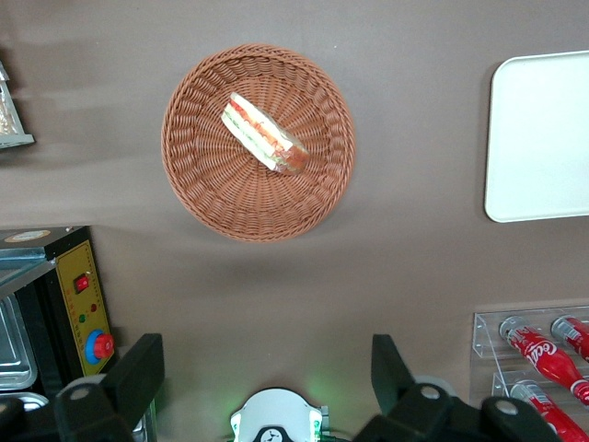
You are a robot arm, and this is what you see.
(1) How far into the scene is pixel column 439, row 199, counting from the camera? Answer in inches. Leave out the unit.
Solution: 24.4
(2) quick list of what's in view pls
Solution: There's a wrapped sandwich in a wicker basket, a white tray, red bottles in a clear holder, a black machine with a yellow control panel, part of a clear package at the left edge, and the gripper at the bottom.
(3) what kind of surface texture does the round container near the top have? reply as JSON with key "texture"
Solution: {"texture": "woven wicker"}
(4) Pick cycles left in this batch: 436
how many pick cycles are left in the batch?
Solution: There are 436 pick cycles left in the batch.
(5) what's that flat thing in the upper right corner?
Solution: It's a white rectangular tray with rounded corners.
